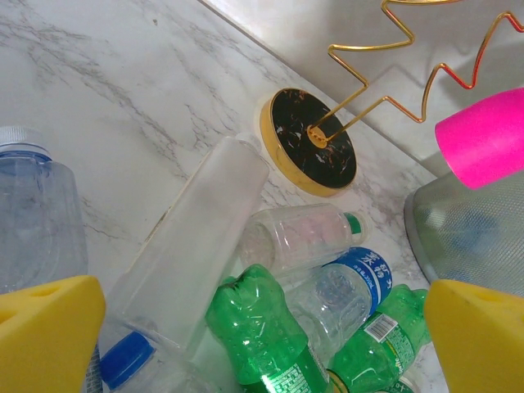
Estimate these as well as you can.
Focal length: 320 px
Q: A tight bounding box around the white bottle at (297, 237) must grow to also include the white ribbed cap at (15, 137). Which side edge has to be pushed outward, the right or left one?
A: left
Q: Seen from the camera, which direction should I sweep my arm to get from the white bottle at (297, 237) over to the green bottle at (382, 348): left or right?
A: right
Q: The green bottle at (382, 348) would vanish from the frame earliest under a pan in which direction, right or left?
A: left
